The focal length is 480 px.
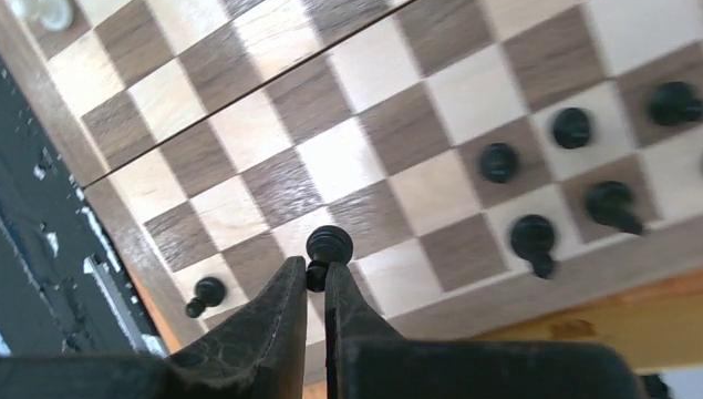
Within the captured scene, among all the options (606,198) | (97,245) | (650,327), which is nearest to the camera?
(606,198)

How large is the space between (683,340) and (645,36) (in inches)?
4.71

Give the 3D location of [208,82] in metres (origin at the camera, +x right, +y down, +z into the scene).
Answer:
(-0.063, -0.051, 0.208)

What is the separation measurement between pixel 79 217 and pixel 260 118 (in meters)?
0.15

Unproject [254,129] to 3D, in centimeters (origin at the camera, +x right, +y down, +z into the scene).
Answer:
(-4.3, -3.1, 21.0)

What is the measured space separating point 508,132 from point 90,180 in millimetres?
200

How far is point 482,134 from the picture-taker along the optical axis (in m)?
0.19

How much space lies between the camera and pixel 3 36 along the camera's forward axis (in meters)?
0.22

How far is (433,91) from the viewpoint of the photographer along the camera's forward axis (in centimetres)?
19.1

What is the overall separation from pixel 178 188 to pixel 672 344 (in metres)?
0.22

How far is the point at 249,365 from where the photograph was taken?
6.9 cm

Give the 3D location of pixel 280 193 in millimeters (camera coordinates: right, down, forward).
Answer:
(-33, -3, 217)

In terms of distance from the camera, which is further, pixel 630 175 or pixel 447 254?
pixel 447 254

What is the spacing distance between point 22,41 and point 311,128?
14.6 centimetres

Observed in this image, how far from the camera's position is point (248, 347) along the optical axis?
79 millimetres

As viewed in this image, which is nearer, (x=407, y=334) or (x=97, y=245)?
(x=407, y=334)

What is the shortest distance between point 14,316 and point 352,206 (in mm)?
254

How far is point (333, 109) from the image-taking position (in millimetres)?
201

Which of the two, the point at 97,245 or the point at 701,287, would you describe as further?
the point at 97,245

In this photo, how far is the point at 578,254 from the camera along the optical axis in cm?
20.0

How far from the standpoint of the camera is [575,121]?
179 mm

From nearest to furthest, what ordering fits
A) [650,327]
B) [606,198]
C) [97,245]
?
[606,198] → [650,327] → [97,245]

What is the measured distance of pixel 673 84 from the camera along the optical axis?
0.17 meters
